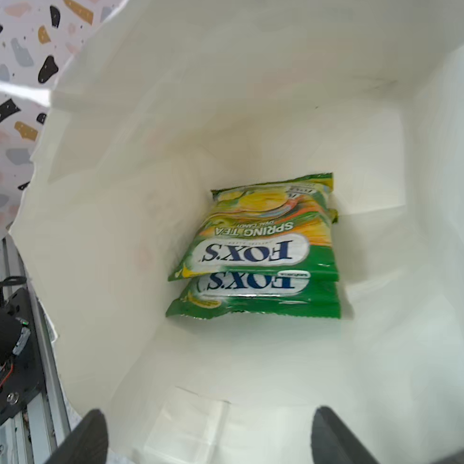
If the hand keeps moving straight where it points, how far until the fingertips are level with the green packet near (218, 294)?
15.1 cm.
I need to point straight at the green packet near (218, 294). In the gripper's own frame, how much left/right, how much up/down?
Right: 1.0 cm, then down: 6.3 cm.
